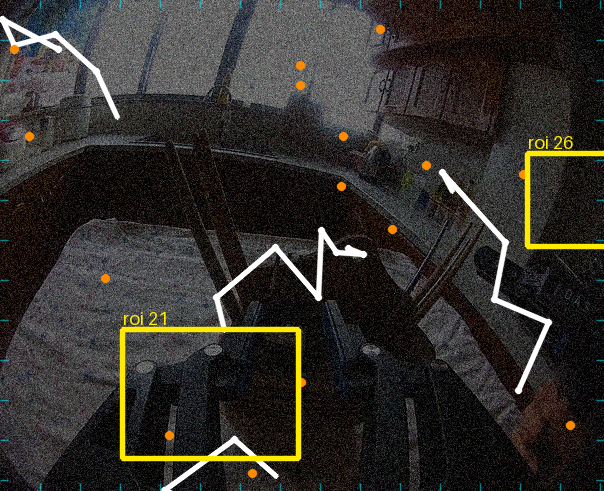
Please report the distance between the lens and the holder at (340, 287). around 168 millimeters
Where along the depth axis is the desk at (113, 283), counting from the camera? around 268 millimeters
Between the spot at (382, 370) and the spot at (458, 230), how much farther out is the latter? around 725 millimeters
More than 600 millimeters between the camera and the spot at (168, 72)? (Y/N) Y
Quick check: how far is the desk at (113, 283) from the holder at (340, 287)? around 314 millimeters
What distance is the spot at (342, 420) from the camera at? around 179 millimeters
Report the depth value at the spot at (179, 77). around 1272 millimeters
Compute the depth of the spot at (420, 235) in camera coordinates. around 664 millimeters
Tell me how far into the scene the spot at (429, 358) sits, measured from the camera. around 134 millimeters
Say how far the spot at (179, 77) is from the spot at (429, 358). around 2023 millimeters
